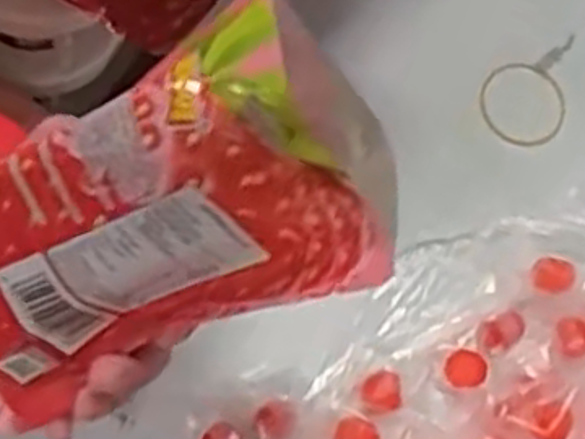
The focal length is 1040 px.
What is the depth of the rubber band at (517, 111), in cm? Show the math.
Edges: (478, 105), (566, 105)
True size ≈ 4.9 cm
Apparent size = 566 - 478 = 88 px
Distance = focal length · true size / apparent size = 1040 · 4.9 / 88 = 57.9 cm
